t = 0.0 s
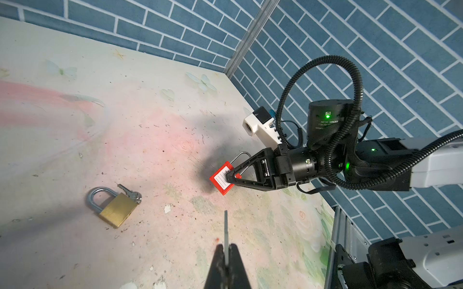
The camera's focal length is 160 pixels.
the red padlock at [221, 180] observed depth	28.6 centimetres.
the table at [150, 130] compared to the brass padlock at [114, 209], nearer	The brass padlock.
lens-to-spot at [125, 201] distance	21.7 centimetres.
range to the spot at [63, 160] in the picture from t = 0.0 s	21.1 centimetres.
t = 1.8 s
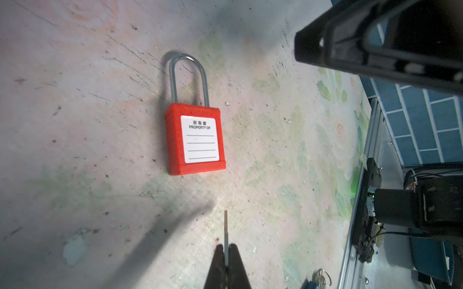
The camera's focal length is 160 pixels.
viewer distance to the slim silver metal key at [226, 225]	12.4 centimetres.
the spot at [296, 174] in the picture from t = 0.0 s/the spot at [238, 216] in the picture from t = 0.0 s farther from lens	The spot at [238, 216] in the picture from t = 0.0 s.
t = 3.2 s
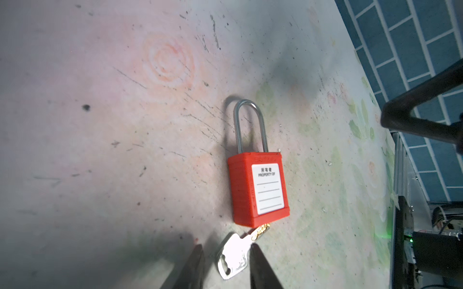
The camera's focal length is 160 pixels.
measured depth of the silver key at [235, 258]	11.1 centimetres.
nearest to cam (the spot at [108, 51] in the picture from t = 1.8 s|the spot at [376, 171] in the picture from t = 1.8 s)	The spot at [108, 51] in the picture from t = 1.8 s.
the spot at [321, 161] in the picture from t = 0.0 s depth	27.5 centimetres.
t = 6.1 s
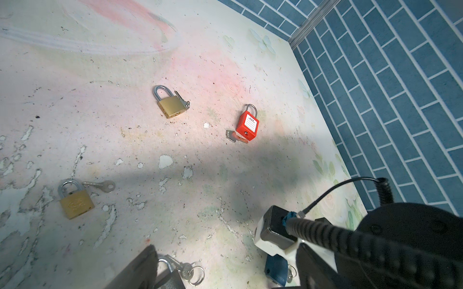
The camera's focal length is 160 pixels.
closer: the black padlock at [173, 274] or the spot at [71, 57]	The black padlock at [173, 274].
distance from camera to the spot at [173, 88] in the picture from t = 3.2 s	10.7 centimetres.
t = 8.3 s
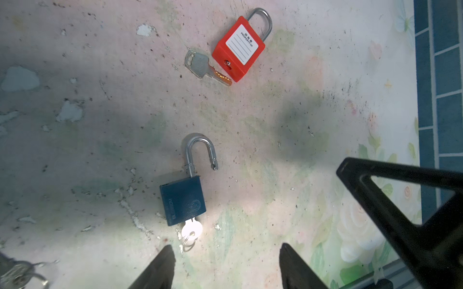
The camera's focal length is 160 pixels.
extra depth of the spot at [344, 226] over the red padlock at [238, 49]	9.0 centimetres.
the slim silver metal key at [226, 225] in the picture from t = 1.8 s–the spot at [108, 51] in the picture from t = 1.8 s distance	13.9 centimetres.
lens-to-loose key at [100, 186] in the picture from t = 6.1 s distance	18.0 centimetres.
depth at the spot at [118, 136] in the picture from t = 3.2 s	8.6 centimetres.
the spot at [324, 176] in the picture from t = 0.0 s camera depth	28.6 centimetres.
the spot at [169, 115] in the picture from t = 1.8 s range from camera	11.1 centimetres.
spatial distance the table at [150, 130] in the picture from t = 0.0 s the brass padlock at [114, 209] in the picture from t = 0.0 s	15.8 centimetres.
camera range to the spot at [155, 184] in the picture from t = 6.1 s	21.2 centimetres.
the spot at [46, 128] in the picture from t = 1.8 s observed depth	8.7 centimetres.
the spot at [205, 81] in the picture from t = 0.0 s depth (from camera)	57.9 centimetres.
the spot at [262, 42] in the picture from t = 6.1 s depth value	55.5 centimetres.
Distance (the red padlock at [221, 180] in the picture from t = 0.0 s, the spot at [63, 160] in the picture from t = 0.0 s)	21.9 centimetres.
